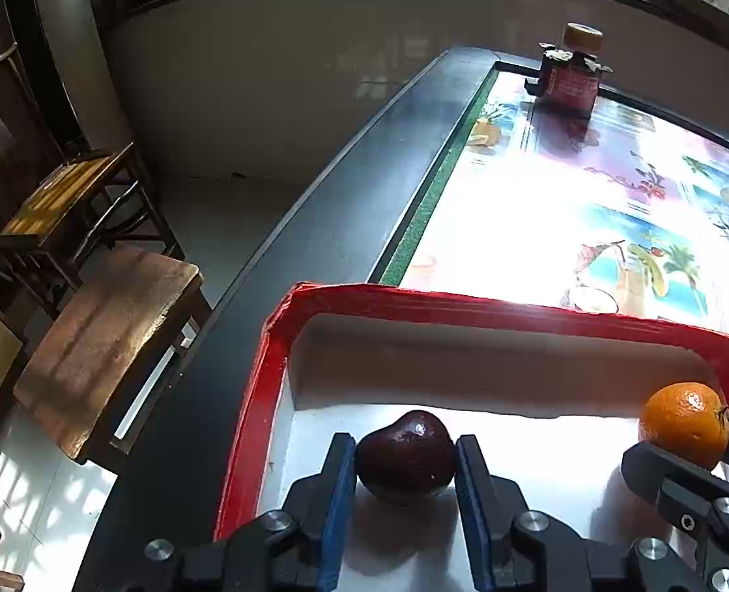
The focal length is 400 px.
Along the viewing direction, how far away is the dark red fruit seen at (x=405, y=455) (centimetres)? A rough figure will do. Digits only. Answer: 11
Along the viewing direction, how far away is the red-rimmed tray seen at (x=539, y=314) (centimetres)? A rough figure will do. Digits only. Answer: 14
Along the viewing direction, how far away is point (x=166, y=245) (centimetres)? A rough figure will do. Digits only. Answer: 128
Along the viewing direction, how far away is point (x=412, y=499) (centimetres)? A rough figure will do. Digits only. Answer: 11
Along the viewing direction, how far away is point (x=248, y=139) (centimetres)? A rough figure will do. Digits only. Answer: 141
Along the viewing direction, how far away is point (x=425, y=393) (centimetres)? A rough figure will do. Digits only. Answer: 14
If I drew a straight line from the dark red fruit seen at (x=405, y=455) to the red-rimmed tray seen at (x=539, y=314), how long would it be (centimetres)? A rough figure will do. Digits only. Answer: 7
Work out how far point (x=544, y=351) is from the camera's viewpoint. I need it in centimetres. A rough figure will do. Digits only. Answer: 14
